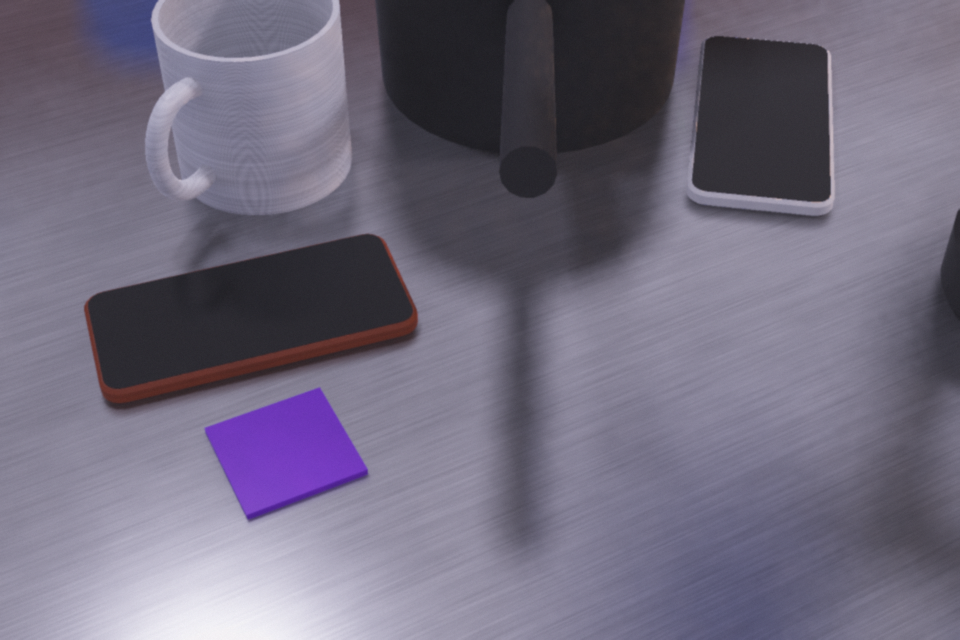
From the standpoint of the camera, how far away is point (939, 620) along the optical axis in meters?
0.508

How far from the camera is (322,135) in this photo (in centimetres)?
67.0

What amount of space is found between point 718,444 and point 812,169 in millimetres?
191

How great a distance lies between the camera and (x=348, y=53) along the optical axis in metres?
0.791

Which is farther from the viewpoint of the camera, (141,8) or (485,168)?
(141,8)

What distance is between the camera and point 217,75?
0.629 metres

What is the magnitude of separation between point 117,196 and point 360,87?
15.2 centimetres

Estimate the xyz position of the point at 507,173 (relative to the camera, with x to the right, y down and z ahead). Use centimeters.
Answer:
(1.0, -5.5, 51.9)

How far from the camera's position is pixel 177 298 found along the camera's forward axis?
24.67 inches

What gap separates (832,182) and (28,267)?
0.395 m

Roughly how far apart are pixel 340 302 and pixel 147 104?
0.682 feet

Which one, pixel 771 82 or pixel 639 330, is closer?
pixel 639 330

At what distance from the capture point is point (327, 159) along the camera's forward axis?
0.682 m

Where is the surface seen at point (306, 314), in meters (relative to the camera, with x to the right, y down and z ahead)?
(-0.078, -0.002, 0.618)

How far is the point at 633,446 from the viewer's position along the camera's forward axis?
571 mm

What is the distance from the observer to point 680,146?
72.4 cm

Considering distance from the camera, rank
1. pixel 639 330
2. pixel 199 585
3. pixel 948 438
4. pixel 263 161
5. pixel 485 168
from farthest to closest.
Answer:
pixel 485 168
pixel 263 161
pixel 639 330
pixel 948 438
pixel 199 585
